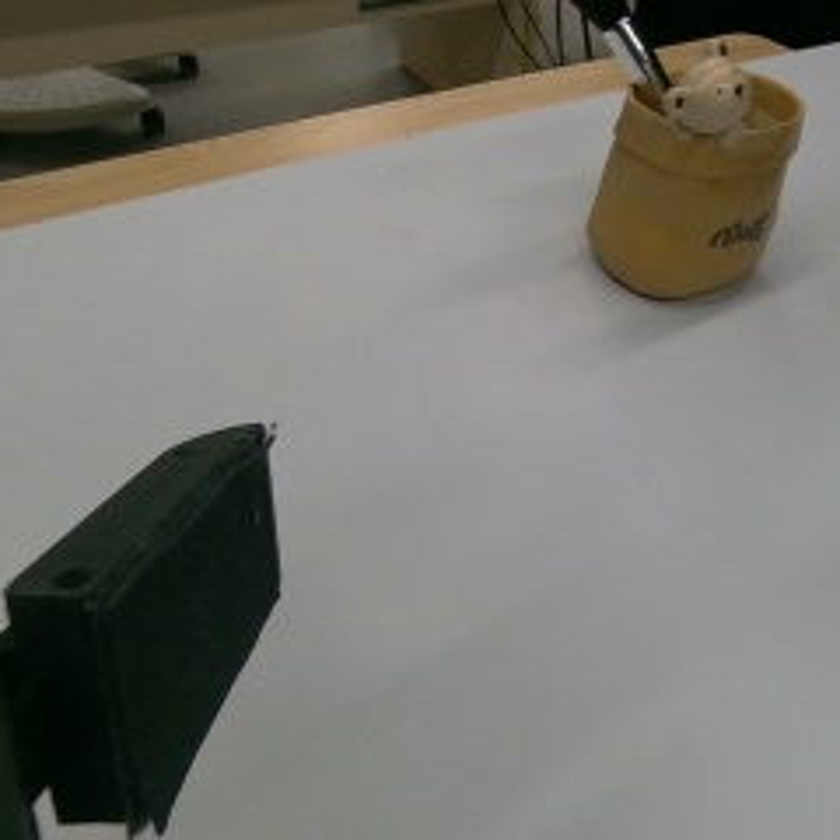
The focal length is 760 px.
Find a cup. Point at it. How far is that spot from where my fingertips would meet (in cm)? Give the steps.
Where the fingertips would meet: pixel (569, 469), depth ≈ 11.4 cm
Cup: pixel (680, 218), depth ≈ 31.4 cm
Ahead = object depth - fingertip depth = 31.4 - 11.4 = 20.0 cm
Right of the fingertips ≈ 6.3 cm
Down from the fingertips ≈ -9.1 cm
Straight-line distance = sqrt(ahead^2 + right^2 + down^2) = sqrt(20.0^2 + 6.3^2 + (-9.1)^2) = 22.9 cm
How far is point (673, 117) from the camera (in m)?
0.281
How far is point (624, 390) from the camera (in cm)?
30.0
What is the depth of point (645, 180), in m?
0.314
